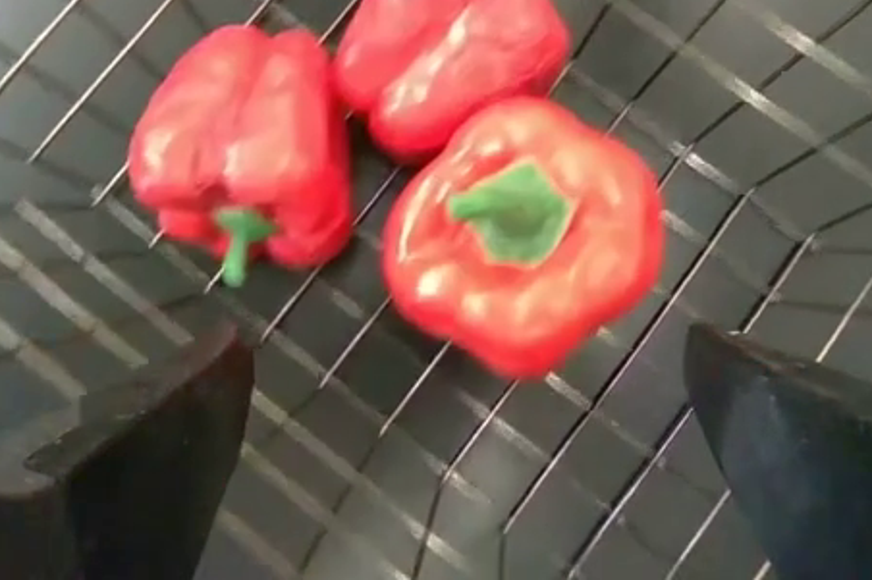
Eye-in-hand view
What's the fingertip-to-target distance if the target is the green stem at (245, 224) (metres)?
approx. 0.114 metres
Is it a move to the right to line the TCP up with the red bell pepper at (238, 149)? Reply YES or NO.
NO
Identify whether the end effector should move up or down in the wrist image to point at the red bell pepper at (238, 149).
up
